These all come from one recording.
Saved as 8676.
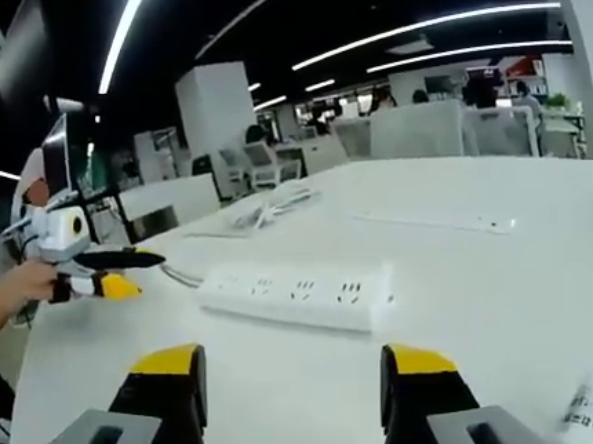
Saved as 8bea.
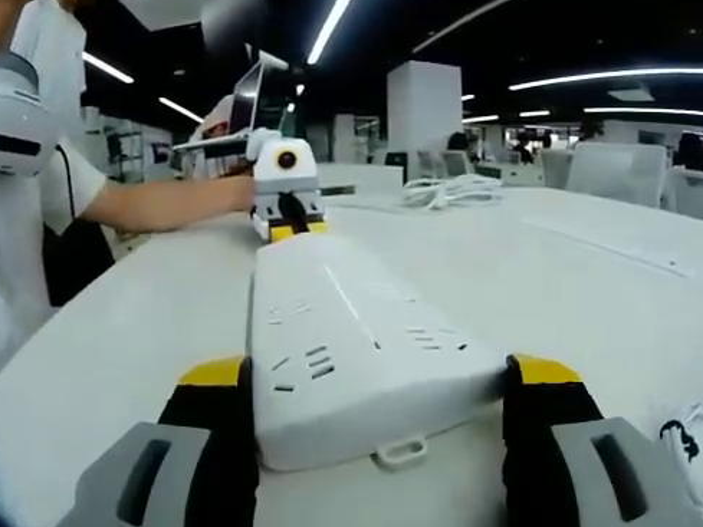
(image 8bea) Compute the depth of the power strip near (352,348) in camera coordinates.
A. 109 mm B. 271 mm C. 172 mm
A
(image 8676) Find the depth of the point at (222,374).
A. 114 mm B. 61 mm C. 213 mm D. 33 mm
C
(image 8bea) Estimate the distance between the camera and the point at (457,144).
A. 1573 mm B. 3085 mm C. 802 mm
B
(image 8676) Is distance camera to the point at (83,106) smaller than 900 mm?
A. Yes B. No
B
